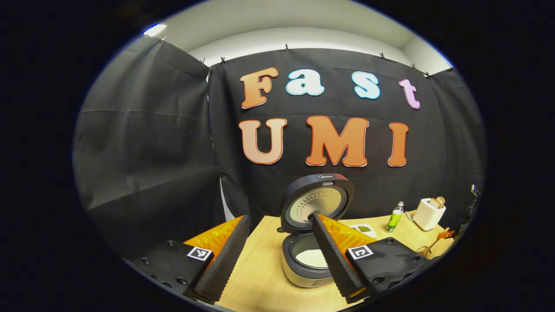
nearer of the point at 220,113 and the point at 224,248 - the point at 224,248
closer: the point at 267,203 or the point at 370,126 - the point at 370,126
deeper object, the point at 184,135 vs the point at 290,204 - the point at 184,135
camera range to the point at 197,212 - 729 mm
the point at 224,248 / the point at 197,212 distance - 869 mm
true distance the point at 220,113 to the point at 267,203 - 844 mm
